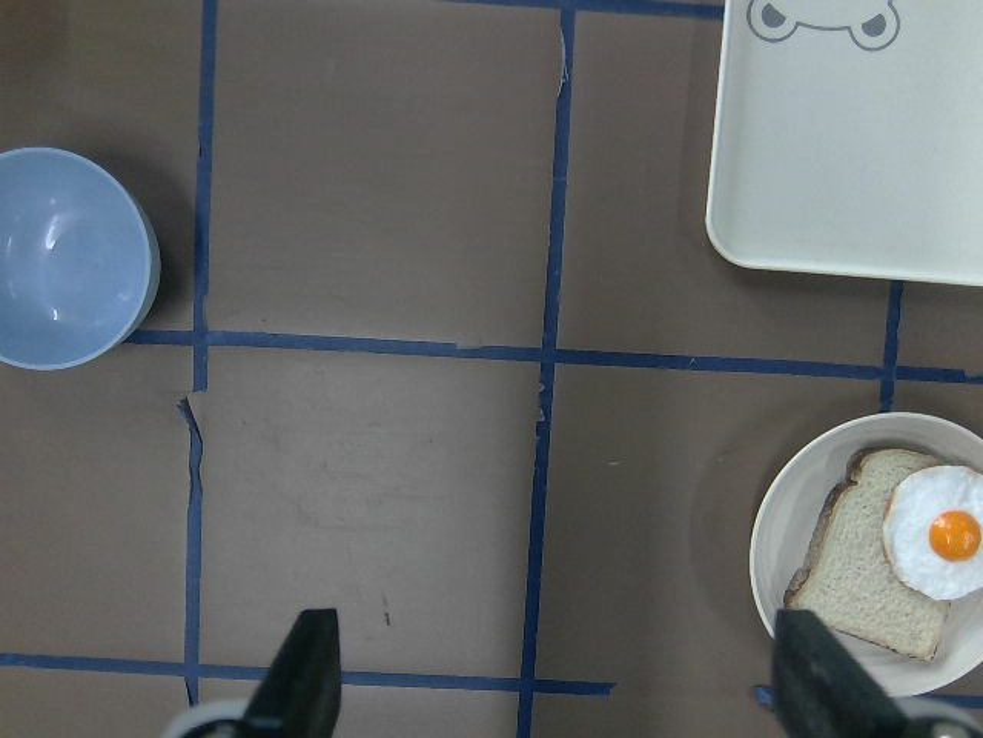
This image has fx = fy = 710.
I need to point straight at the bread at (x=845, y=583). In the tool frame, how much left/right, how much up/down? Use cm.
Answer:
Go 22.6cm right and 12.5cm down.
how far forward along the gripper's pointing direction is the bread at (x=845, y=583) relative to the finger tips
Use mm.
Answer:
320mm in the pointing direction.
